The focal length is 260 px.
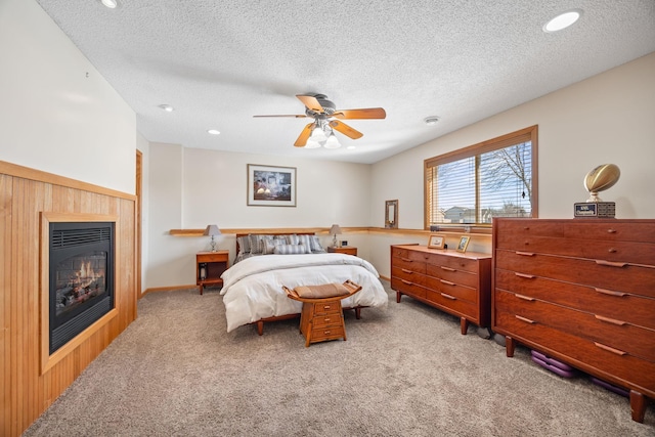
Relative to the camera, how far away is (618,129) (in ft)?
6.92

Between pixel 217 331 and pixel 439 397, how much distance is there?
2.22 metres

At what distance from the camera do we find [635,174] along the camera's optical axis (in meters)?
2.02

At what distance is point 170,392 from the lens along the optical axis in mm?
1815

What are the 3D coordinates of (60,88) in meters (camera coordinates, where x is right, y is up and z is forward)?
(-1.85, 0.90, 1.81)

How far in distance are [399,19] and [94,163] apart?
265cm

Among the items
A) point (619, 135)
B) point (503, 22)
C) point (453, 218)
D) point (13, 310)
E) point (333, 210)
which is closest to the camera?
point (13, 310)

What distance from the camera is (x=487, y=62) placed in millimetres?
2084

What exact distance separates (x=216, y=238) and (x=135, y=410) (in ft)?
11.1

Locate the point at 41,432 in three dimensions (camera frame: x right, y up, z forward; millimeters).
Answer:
(-1600, -1197, 1459)

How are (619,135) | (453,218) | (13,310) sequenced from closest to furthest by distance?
(13,310) → (619,135) → (453,218)

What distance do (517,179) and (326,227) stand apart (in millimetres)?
3547

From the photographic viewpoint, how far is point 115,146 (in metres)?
2.59

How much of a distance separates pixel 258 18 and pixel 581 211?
272 centimetres

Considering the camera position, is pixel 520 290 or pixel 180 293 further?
pixel 180 293

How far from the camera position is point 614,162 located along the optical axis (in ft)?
6.98

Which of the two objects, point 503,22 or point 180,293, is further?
point 180,293

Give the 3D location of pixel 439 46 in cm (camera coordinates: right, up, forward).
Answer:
(82, 125, 190)

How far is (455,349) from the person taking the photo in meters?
2.46

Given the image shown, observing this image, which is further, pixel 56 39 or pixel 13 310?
pixel 56 39

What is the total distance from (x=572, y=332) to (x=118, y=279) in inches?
157

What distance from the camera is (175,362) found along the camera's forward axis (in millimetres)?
2197

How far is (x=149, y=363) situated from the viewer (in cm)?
218
